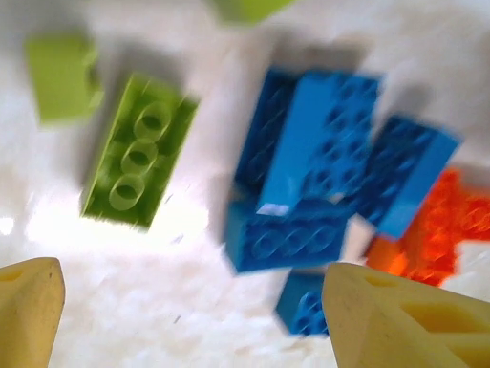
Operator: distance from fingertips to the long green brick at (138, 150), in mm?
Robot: About 77mm from the long green brick at (138, 150).
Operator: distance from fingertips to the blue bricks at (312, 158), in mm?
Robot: About 112mm from the blue bricks at (312, 158).
